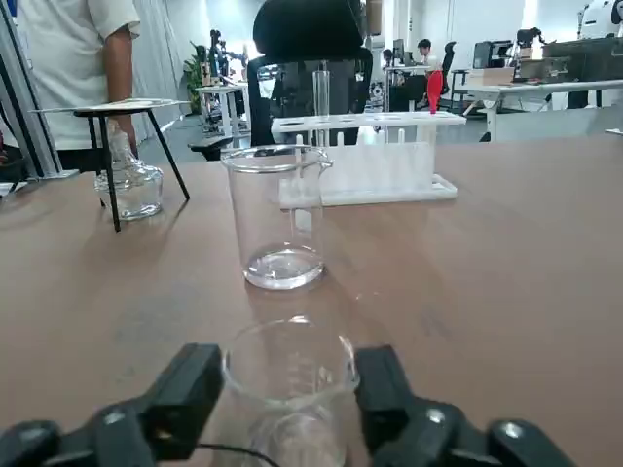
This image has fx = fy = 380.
Locate a person with one point.
Answer: (67, 57)
Estimate the distance from the camera to the spot at pixel (415, 22). Give it in millimeters. Just the number.
Answer: 5228
Tell me the distance from the viewpoint to the white test tube rack. Give it in millimeters. Just the number.
Answer: 460
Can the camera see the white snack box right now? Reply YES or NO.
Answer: NO.
Okay, the spot at pixel (182, 81) versus the spot at pixel (260, 295): which one's closer to the camera?
Answer: spot at pixel (260, 295)
